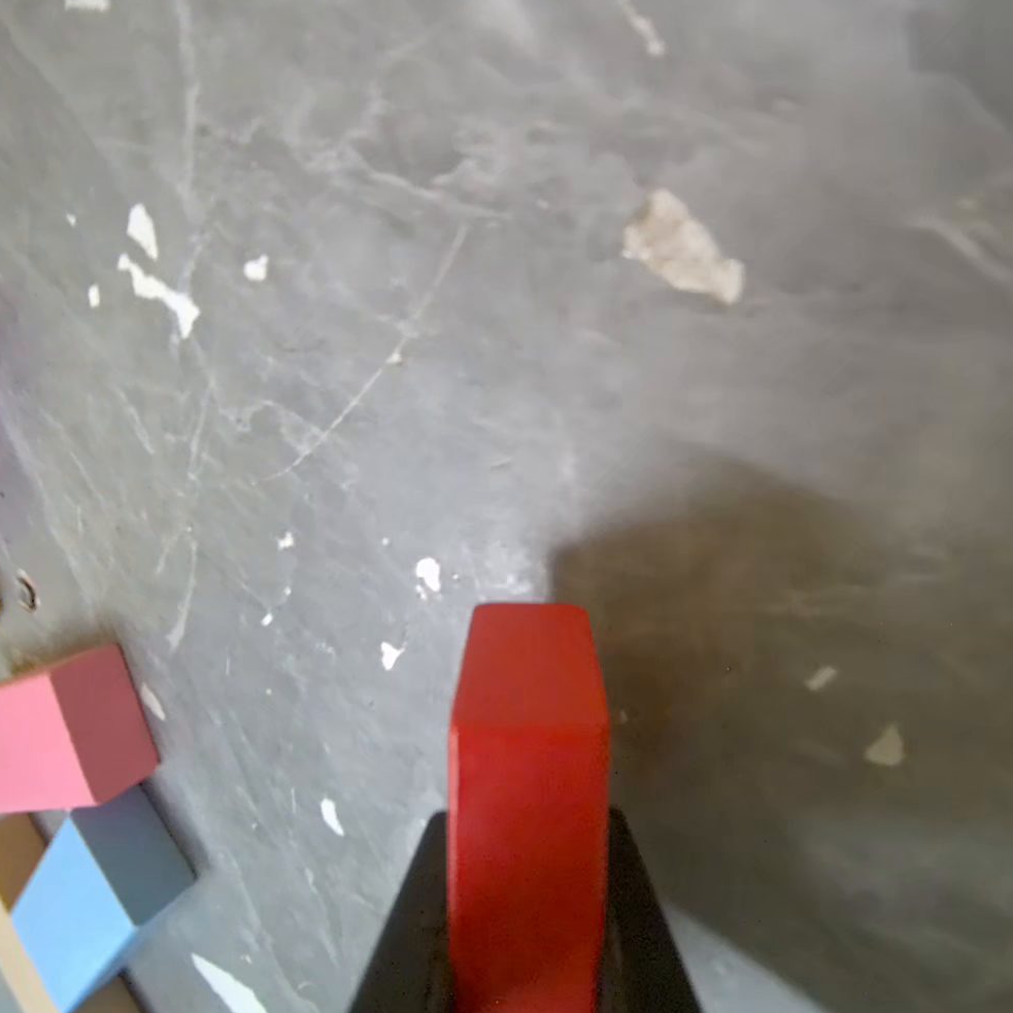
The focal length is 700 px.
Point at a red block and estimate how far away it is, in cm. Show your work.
Pixel: (528, 720)
Opposite edges: (449, 834), (606, 837)
Size in pixels = √((606 − 449)² + (837 − 834)²) = 157 px
Physical size ≈ 1.4 cm
Depth = focal length × physical size ÷ size in pixels = 700 × 1.4 ÷ 157 = 6.2 cm
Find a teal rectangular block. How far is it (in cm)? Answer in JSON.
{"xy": [109, 875], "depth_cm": 15.1}
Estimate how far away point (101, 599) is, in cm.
15.9
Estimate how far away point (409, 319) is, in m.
0.104
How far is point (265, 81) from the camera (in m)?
0.110
